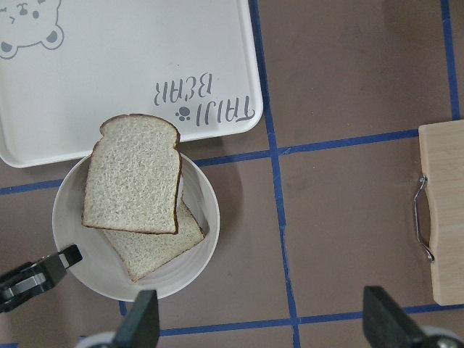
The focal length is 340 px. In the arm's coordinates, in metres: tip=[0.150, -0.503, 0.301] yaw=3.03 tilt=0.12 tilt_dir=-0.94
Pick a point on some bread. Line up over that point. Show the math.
Bread: at (134, 170)
Where the gripper would land: (261, 210)
Gap right in the image: about -0.140 m
Gap up in the image: about 0.059 m
Image right, in the arm's axes = (cos(yaw), sin(yaw)) = (cos(3.03), sin(3.03)) = (-0.994, 0.111)
Image up, in the arm's axes = (-sin(yaw), cos(yaw)) = (-0.111, -0.994)
Move = gap right * image right + gap up * image up = -0.140 * (-0.994, 0.111) + 0.059 * (-0.111, -0.994) = (0.133, -0.074) m
Goal = tip + move = (0.150, -0.503) + (0.133, -0.074) = (0.283, -0.577) m
Length of the move = sqrt(0.133^2 + (-0.074)^2) = 0.152 m
Lined up before the move (within 0.02 m)? 0.152 >= 0.02, so no
